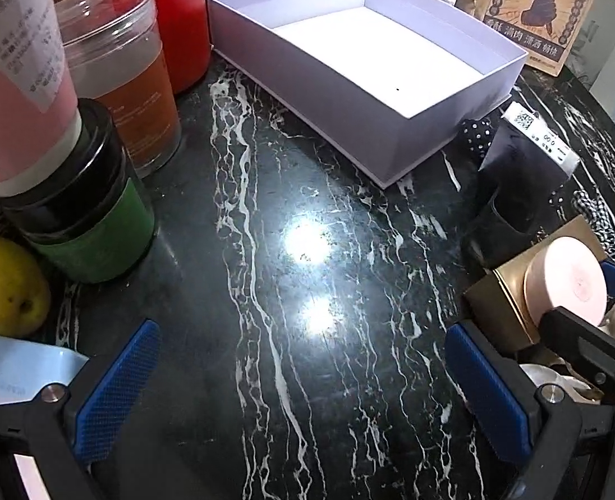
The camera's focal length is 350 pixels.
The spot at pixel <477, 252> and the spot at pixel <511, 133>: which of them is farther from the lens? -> The spot at pixel <477, 252> is the more distant one.
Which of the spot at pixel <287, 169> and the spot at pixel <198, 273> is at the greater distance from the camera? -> The spot at pixel <287, 169> is the farther one.
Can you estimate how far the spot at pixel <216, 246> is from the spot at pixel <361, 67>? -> The distance is about 215mm.
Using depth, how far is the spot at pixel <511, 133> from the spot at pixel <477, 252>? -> approx 74mm
